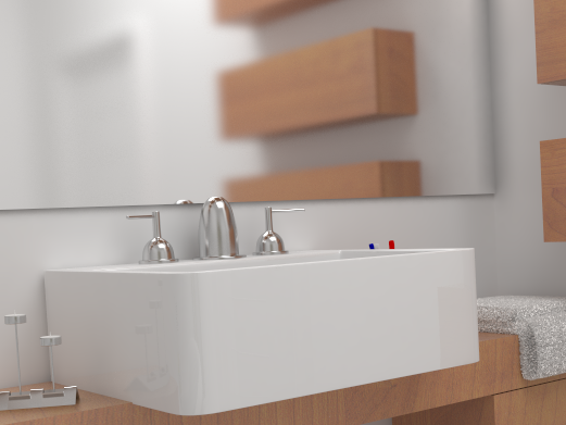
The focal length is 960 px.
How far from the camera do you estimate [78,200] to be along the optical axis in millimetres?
1941

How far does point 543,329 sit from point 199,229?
2.67 feet

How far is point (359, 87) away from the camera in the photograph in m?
2.36

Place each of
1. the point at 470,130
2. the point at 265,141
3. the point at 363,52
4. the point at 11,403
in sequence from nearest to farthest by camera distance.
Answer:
the point at 11,403
the point at 265,141
the point at 363,52
the point at 470,130

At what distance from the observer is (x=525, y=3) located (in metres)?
2.53

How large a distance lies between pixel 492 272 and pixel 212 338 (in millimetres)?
1335

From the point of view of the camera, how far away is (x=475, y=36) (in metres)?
2.60

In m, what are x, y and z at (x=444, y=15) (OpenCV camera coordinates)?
(0.43, -0.52, 2.54)

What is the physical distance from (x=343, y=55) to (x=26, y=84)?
783 mm

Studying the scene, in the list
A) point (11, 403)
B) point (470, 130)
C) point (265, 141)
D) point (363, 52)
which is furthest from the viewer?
point (470, 130)

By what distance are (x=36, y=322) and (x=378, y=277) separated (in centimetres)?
68

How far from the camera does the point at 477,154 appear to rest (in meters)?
2.59

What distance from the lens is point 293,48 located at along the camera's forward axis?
226cm

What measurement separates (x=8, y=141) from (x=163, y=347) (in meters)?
0.59

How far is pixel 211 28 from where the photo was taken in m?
2.13

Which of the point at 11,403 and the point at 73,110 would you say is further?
the point at 73,110

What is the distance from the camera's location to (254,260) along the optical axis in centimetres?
202

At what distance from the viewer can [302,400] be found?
1799mm

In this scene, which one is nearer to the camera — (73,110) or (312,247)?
(73,110)

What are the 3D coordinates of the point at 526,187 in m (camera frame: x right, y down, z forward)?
(0.65, -0.07, 2.54)

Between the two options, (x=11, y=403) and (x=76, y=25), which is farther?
(x=76, y=25)

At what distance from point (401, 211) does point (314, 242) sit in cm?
29

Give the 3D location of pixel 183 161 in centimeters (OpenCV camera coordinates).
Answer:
(-21, -11, 208)
